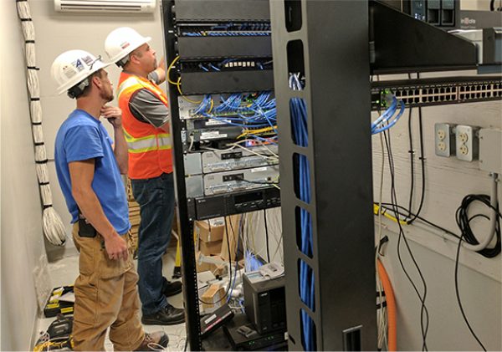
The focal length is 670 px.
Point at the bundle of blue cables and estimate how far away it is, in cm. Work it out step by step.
Location: (243, 112)
Edge pixels: (198, 105), (276, 118)
Apparent span = √((276 - 198)² + (118 - 105)²) = 79 px
True span ≈ 34.5 cm
Distance from the camera = focal length × true span / apparent span = 670 × 34.5 / 79 = 292.6 cm
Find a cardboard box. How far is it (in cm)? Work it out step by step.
Location: (231, 237)
Edge pixels: (227, 260), (234, 215)
Apparent span = √((234 - 227)² + (260 - 215)²) = 46 px
True span ≈ 30.6 cm
Distance from the camera = focal length × true span / apparent span = 670 × 30.6 / 46 = 445.7 cm
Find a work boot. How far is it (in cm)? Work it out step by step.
Location: (165, 317)
Edge pixels: (141, 320), (184, 313)
Apparent span = √((184 - 141)² + (320 - 313)²) = 44 px
True span ≈ 25.4 cm
Distance from the camera = focal length × true span / apparent span = 670 × 25.4 / 44 = 386.8 cm
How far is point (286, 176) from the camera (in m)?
1.925
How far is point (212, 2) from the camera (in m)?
2.745
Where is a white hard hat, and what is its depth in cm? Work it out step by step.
Location: (74, 68)
Edge pixels: (52, 77), (100, 58)
Apparent span = √((100 - 52)² + (77 - 58)²) = 52 px
True span ≈ 25.2 cm
Distance from the camera = focal length × true span / apparent span = 670 × 25.2 / 52 = 324.7 cm
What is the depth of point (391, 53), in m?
1.814
